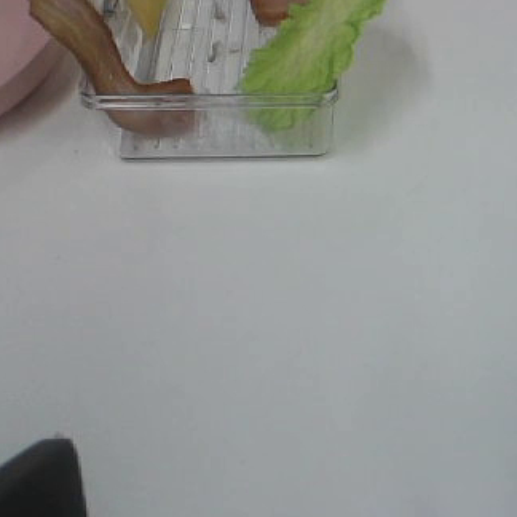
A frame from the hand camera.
Q: Looking down the gripper's axis, how far ahead of the tips is the lettuce at 319,24?
A: 357 millimetres
Q: Using the camera on the wrist, should the hand be nudged up or down to point right at the lettuce at 319,24?
A: up
Q: hmm, the lettuce at 319,24... left of my hand or right?
A: left
